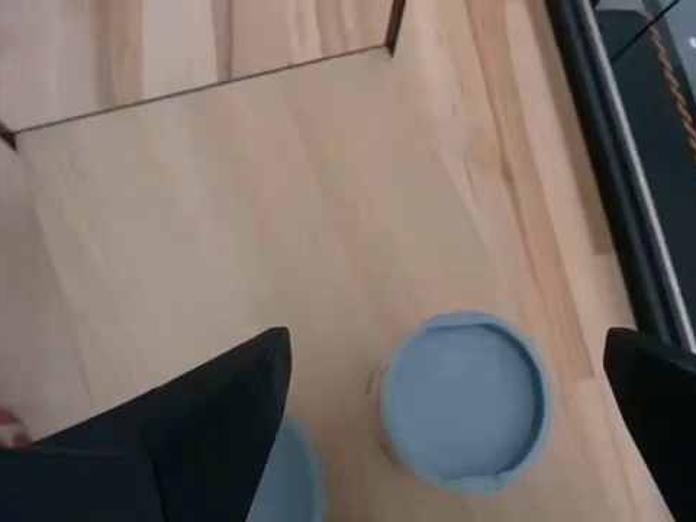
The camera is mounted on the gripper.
[request] Teleop check — nudging the hand 0.9 in forward, would it still be short of the blue-topped can at 461,399? Answer yes or no.
[reply] yes
[request] Which side of the fingers is the blue-topped can at 461,399 on, and how far over in inches?
[reply] 0.3 in to the right
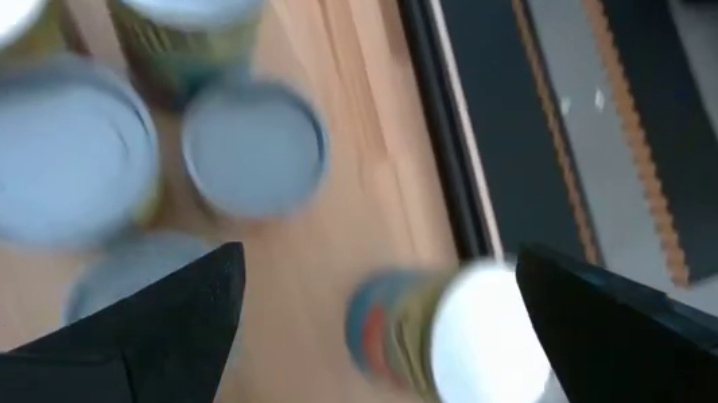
[request] Teleop check — nudging the hand 0.92 in forward, would it still be short of the seventh can at 458,338? Answer yes or no.
[reply] yes
[request] Which side of the fingers is the seventh can at 458,338 on, and how far over in inches?
[reply] 1.4 in to the right
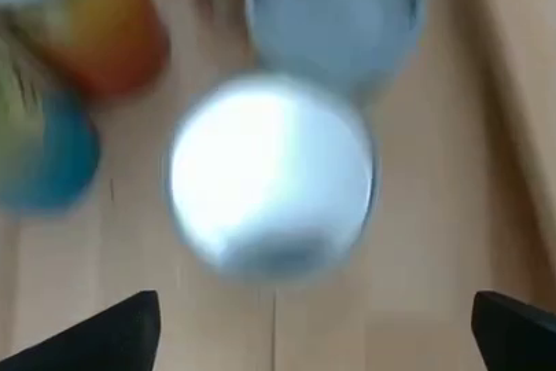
[request] Teleop check — nudging the hand 4 in forward, would it still be short of the can at 272,175? Answer yes or no.
[reply] no
[request] Which side of the fingers is the can at 272,175 on, and how far over in inches?
[reply] 0.5 in to the left
